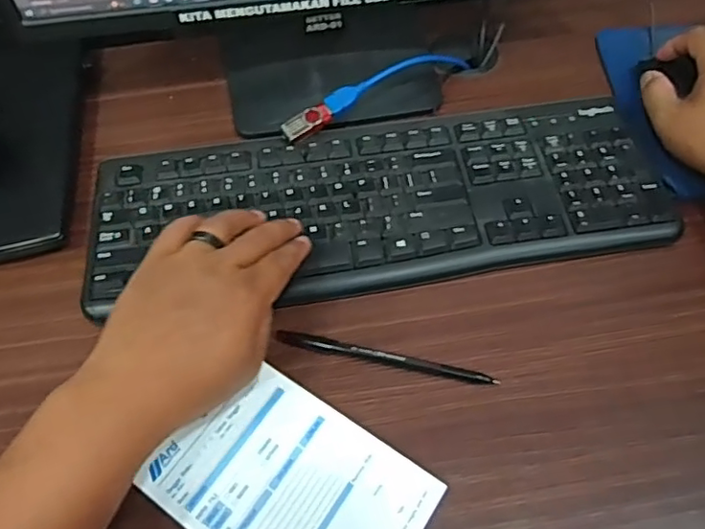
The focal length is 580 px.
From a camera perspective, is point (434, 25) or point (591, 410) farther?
point (434, 25)

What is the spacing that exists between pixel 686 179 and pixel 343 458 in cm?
34.3

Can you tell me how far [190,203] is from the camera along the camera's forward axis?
45.1 centimetres

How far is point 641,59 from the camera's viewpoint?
53.5cm

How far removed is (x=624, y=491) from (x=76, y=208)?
17.61 inches

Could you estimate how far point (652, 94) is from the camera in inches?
18.56

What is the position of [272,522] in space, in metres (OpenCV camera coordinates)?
(-0.047, 0.151, 0.339)

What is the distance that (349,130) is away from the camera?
1.605 feet

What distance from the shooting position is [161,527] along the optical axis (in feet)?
1.118

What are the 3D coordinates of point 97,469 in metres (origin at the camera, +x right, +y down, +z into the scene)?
(-0.125, 0.100, 0.283)

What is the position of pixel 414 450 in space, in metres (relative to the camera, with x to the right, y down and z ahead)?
(0.039, 0.117, 0.363)

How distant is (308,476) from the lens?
351 mm

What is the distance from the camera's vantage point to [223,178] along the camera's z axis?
1.521 feet

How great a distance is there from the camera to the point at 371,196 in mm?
449

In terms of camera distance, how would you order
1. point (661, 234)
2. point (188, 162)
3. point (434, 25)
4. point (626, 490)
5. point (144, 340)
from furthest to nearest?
point (434, 25) → point (188, 162) → point (661, 234) → point (626, 490) → point (144, 340)

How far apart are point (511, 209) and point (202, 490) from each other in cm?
29.1

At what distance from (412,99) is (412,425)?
29.4 cm

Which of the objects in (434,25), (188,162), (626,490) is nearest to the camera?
(626,490)

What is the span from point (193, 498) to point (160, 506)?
19 millimetres

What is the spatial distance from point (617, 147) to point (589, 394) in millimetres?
208

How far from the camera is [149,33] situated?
595mm

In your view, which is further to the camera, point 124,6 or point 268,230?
point 124,6

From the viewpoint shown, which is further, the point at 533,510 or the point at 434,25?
the point at 434,25
